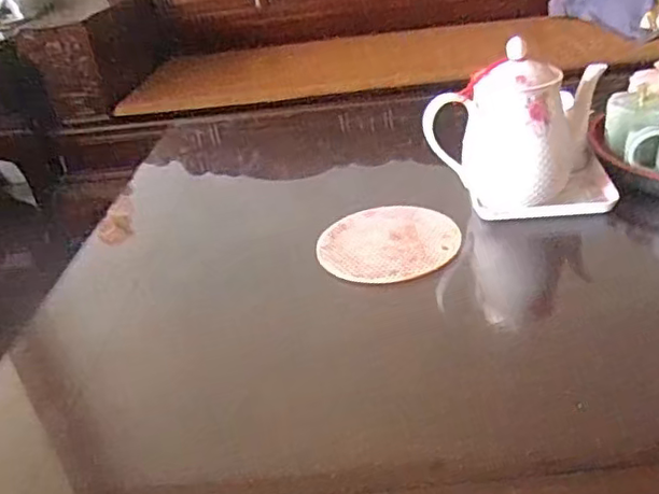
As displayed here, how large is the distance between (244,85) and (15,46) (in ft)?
1.80

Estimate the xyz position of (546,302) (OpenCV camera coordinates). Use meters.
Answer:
(0.296, 0.077, 0.871)

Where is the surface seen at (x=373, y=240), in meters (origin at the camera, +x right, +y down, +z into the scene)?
(0.052, -0.008, 0.763)

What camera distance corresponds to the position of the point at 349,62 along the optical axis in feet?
6.03

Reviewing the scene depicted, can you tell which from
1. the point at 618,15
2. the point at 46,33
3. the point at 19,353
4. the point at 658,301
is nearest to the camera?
the point at 19,353

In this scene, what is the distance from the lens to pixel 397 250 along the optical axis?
2.419 feet

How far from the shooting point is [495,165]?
76.8cm

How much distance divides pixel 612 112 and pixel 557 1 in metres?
1.32

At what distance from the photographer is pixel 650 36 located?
5.568 feet

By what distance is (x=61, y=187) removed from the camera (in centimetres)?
177.1

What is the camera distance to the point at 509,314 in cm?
87.8

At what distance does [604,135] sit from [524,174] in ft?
0.59

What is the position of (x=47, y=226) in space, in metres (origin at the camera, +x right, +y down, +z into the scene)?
(-0.740, -0.054, 1.807)

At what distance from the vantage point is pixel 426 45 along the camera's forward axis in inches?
74.23

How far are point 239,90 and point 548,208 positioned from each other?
46.84 inches

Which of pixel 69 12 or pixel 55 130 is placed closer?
pixel 55 130

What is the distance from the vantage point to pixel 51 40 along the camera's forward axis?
1643mm

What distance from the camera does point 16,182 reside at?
5.754 feet

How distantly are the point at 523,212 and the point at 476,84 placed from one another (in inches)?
6.37

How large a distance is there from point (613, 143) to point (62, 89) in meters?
1.37

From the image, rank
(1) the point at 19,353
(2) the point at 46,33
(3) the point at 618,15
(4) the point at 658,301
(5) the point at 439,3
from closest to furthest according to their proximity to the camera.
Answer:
1. (1) the point at 19,353
2. (4) the point at 658,301
3. (2) the point at 46,33
4. (3) the point at 618,15
5. (5) the point at 439,3

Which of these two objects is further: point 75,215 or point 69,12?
point 69,12

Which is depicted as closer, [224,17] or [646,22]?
[646,22]
